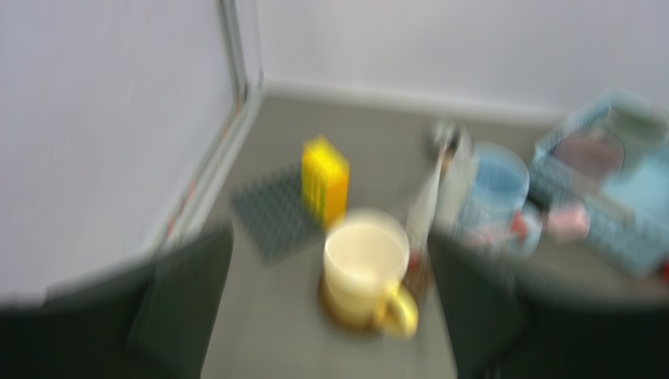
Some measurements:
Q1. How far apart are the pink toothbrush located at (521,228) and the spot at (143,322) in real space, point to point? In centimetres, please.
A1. 34.4 centimeters

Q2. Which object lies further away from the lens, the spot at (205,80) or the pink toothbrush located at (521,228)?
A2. the spot at (205,80)

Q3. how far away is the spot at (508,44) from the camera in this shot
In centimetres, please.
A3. 62.9 centimeters

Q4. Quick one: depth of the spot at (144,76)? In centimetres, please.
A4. 45.4 centimeters

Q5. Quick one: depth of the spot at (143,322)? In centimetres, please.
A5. 8.0 centimeters

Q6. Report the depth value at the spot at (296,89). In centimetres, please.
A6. 75.4 centimeters

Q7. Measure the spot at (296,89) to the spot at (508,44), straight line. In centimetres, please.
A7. 43.0 centimeters

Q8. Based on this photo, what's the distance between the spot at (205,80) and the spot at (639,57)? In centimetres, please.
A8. 79.3 centimeters

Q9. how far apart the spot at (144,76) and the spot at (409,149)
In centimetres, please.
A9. 43.2 centimeters

